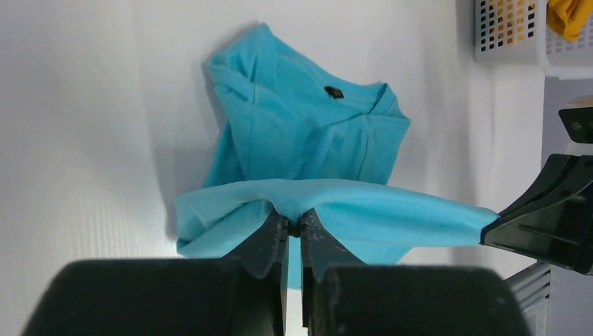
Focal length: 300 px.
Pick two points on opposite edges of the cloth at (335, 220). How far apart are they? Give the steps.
True span ≈ 26.5 cm
Edge pixels: (177, 215), (484, 226)
Span in pixels = √((484 − 177)² + (226 − 215)²) = 307 px
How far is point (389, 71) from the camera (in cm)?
37.6
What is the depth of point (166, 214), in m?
0.265
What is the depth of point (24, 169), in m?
0.215
